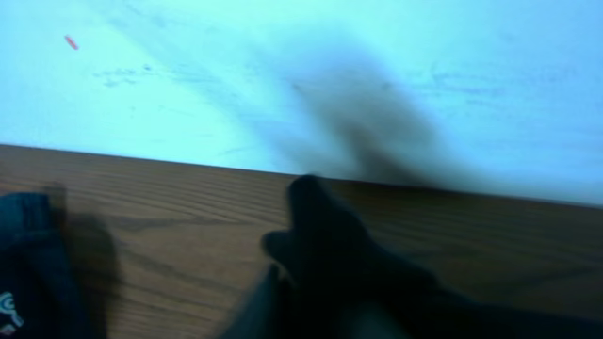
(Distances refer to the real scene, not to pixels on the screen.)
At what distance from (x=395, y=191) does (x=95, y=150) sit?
1.228 ft

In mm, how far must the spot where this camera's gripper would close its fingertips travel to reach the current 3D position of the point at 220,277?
233

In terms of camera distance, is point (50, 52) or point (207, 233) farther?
point (207, 233)

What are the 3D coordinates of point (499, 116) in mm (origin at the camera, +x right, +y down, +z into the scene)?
(149, -41, 231)

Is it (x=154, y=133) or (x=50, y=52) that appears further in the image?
(x=154, y=133)

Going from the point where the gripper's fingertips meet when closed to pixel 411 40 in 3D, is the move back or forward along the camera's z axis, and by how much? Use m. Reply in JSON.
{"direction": "forward", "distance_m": 0.097}

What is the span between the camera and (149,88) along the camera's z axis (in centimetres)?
27.2

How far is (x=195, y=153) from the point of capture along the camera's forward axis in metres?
0.356

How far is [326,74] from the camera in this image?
0.744 feet

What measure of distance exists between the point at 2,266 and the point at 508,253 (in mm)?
451

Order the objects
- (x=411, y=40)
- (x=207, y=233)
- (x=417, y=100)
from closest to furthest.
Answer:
1. (x=411, y=40)
2. (x=417, y=100)
3. (x=207, y=233)

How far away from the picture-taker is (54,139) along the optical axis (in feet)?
1.257

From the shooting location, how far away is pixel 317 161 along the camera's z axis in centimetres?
32.7

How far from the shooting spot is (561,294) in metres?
0.273

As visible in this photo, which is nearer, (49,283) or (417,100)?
(417,100)

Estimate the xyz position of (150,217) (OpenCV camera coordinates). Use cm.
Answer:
(-17.1, 5.4, 34.0)

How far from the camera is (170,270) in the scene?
30.7 centimetres

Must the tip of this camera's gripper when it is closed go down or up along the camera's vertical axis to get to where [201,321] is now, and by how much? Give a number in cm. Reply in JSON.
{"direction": "down", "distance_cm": 10.7}

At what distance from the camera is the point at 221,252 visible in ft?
1.029

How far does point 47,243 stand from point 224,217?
0.161m

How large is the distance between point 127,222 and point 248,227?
13.8 cm

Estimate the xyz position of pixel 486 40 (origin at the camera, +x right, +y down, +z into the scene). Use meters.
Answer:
(0.110, -0.078, 0.183)

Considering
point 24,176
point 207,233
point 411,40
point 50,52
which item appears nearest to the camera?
point 411,40

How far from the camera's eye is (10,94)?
12.40 inches

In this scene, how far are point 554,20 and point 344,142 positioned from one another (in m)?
0.170

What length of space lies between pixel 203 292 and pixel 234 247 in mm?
51

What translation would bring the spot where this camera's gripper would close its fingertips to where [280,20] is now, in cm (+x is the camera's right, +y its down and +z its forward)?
(-1.4, -12.9, 10.0)
